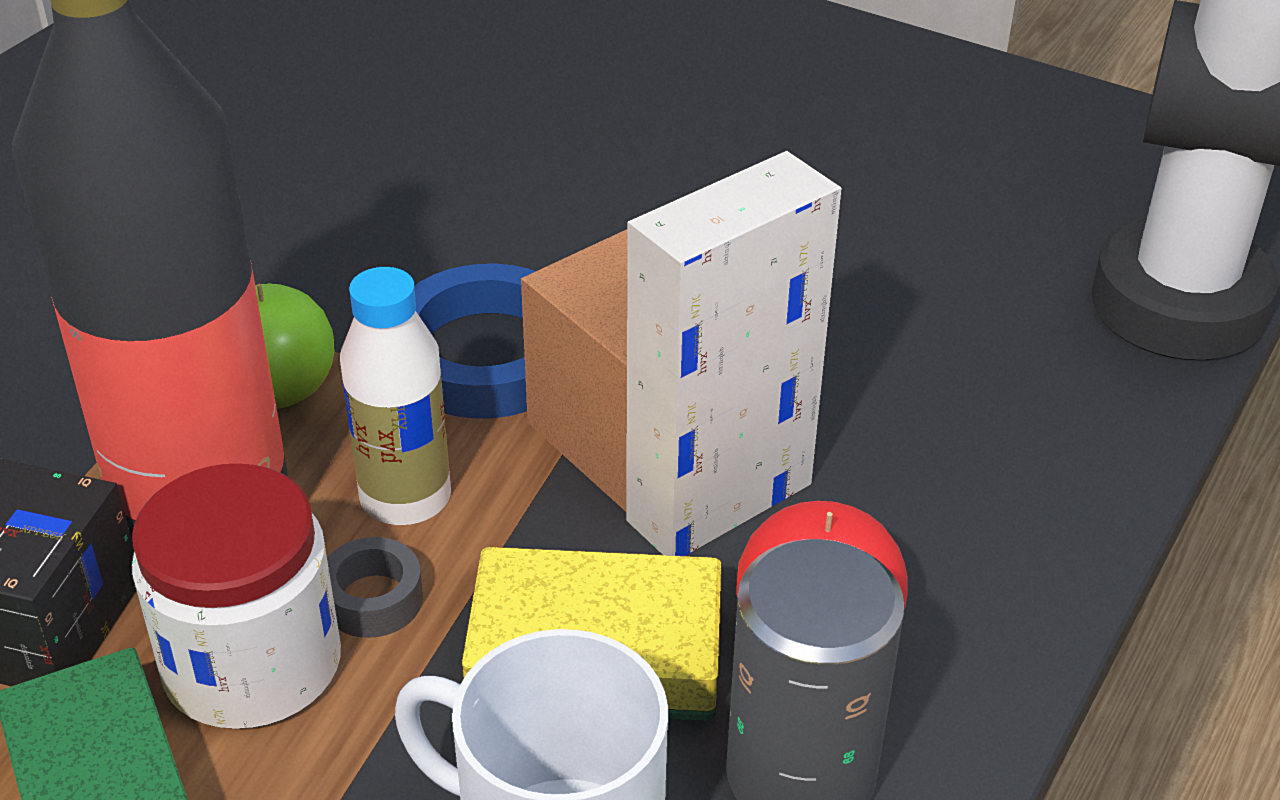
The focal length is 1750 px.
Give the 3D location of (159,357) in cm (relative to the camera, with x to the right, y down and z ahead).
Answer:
(-20.9, -1.9, 76.3)

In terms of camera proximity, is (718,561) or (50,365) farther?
(50,365)

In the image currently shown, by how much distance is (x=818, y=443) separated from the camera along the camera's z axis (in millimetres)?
940

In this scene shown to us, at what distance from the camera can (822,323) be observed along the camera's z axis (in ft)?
2.757

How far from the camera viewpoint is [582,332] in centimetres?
85.4

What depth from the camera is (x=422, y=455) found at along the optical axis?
86.4 cm

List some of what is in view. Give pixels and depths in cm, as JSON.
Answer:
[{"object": "box", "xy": [726, 350], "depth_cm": 80.3}]

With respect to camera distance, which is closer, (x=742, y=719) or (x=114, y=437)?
(x=742, y=719)

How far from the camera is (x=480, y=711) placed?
708 mm

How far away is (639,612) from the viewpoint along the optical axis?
2.647 feet

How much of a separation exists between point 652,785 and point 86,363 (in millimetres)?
315

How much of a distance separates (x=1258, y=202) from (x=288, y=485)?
0.543 meters

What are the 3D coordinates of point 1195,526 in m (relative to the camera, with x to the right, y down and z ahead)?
(0.616, 0.140, 1.944)

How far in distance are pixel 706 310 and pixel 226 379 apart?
218mm

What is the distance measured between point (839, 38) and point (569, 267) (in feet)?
1.489

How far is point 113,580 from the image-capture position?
829mm

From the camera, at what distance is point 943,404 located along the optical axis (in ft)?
3.162

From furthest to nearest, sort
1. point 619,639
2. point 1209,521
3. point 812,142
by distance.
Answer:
point 1209,521 > point 812,142 > point 619,639
